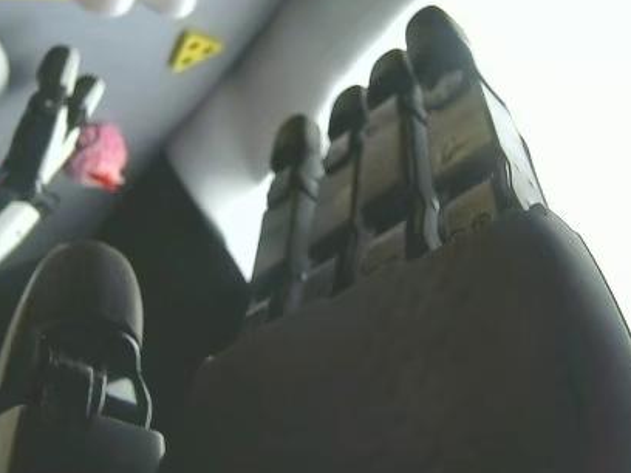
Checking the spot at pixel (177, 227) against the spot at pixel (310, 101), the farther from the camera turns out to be the spot at pixel (177, 227).
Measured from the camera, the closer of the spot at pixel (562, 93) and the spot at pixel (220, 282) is the spot at pixel (562, 93).
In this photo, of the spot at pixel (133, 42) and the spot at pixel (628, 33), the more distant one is the spot at pixel (133, 42).
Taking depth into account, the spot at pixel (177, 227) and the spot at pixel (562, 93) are 477 mm apart.
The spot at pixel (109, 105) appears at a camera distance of 433 mm.
